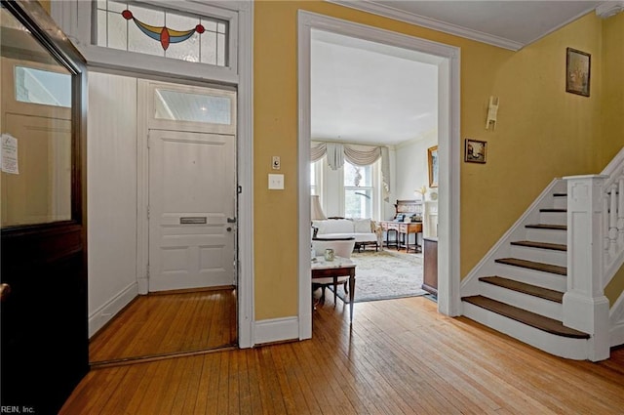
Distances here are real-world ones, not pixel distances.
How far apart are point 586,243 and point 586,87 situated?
2685 mm

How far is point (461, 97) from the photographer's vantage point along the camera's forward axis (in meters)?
2.79

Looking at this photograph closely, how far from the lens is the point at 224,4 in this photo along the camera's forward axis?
2.08m

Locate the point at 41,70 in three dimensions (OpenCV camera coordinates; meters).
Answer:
(-1.40, -0.71, 1.45)

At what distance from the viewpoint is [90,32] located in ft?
6.15

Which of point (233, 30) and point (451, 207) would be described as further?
point (451, 207)

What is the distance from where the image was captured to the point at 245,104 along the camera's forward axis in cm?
214

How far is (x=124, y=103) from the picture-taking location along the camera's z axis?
312 cm

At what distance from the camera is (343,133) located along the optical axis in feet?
22.4

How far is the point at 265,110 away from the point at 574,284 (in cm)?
265

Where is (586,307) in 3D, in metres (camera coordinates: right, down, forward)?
(1.92, 0.70, 1.97)

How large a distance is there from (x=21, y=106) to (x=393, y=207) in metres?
7.59

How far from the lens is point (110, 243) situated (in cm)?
274

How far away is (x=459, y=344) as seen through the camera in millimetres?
2195

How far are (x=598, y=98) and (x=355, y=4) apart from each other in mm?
3445

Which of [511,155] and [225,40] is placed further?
[511,155]

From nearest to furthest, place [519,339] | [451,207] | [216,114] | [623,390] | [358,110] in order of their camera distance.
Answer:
[623,390]
[519,339]
[451,207]
[216,114]
[358,110]

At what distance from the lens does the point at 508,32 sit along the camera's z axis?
2791 millimetres

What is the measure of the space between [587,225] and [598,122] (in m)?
2.58

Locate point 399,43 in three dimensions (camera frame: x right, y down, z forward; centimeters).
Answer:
(79, -148, 255)

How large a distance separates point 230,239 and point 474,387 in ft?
9.96

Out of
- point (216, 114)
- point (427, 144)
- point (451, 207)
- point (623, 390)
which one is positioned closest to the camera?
point (623, 390)

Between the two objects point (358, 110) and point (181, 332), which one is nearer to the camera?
point (181, 332)
